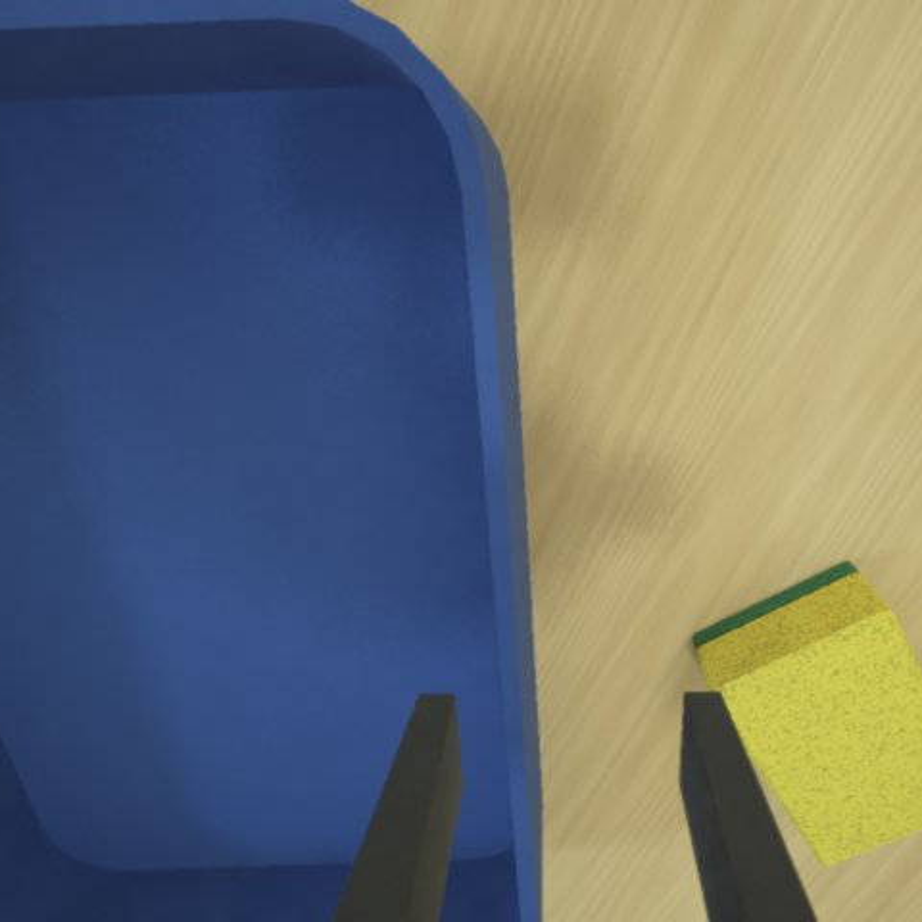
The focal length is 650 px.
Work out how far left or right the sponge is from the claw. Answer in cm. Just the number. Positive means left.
-8.2
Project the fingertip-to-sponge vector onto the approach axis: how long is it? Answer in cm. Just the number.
7.8
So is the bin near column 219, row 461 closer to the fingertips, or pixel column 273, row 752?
bin
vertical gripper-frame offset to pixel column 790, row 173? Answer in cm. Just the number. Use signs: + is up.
8.7
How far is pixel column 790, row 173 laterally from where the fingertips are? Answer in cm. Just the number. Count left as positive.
-5.7
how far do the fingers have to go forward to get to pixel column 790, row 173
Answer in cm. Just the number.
10.2
